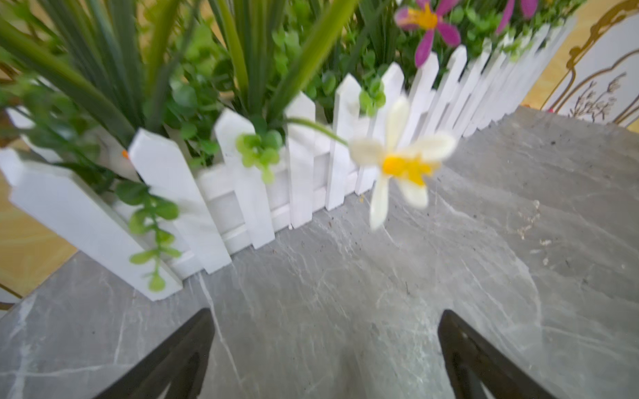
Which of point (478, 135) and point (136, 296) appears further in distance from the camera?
point (478, 135)

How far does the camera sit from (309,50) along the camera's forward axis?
0.264 ft

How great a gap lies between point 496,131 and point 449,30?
0.279 m

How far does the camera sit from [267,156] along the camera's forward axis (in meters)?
0.104

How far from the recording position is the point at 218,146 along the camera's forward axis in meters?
0.115

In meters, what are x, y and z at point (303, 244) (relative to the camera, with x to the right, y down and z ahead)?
(-0.013, 0.036, 0.199)

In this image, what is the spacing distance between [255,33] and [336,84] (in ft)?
0.192

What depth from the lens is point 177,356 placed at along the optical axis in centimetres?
7.8

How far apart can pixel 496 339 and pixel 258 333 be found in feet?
0.540

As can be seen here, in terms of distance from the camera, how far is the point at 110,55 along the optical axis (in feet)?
0.283

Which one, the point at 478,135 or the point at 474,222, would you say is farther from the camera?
the point at 478,135

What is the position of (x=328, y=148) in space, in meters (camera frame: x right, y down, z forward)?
(0.007, -0.035, 0.167)

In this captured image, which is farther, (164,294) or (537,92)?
(537,92)

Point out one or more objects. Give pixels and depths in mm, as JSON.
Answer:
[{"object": "white fence", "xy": [241, 192], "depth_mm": 145}]

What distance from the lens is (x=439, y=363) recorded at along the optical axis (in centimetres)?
15.2

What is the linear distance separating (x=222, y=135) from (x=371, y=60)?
10.8 centimetres

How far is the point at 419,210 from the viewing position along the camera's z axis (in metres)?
0.227

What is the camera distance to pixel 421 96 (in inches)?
7.23
